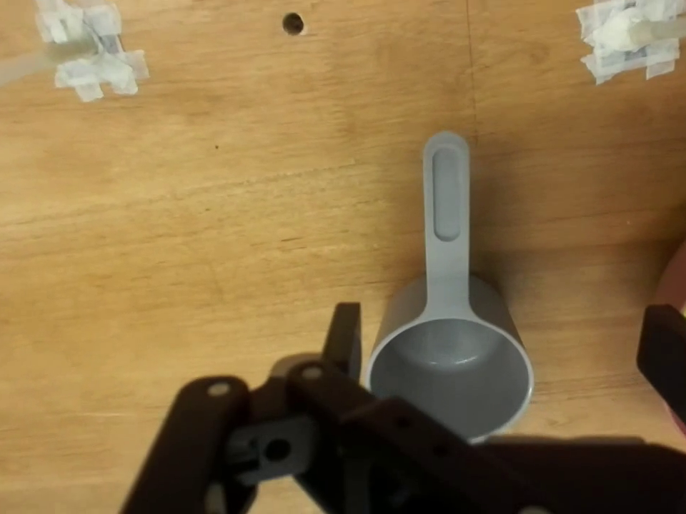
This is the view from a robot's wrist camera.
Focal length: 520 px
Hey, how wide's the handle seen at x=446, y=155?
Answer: Just about 19 mm.
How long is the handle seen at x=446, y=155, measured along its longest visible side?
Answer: About 81 mm, I think.
